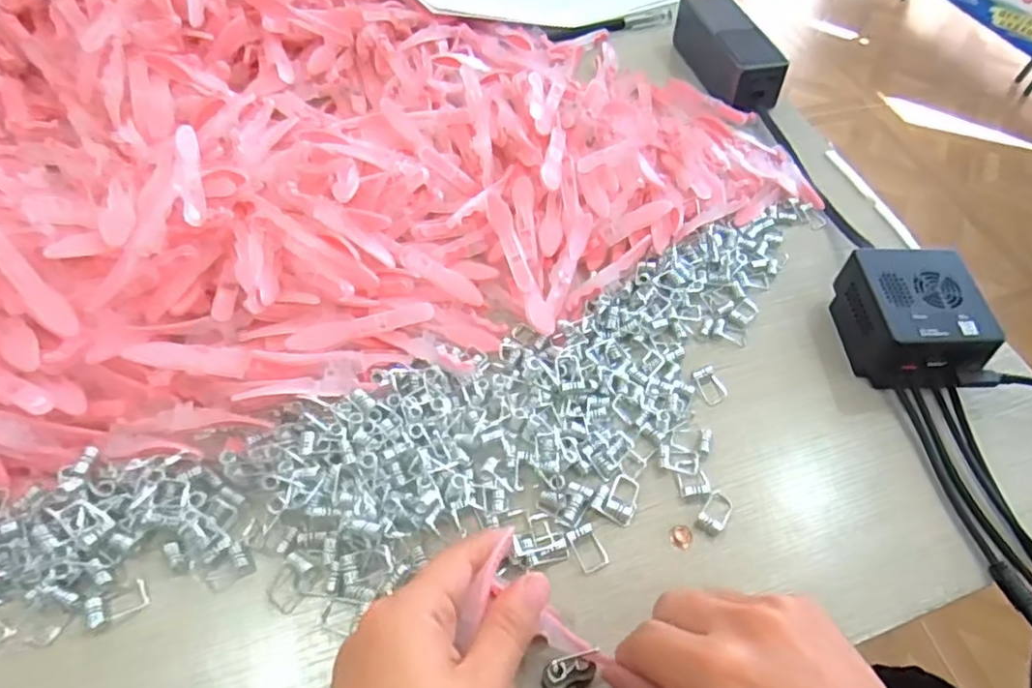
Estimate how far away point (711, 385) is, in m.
0.389
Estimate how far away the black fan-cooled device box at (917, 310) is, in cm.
41.3
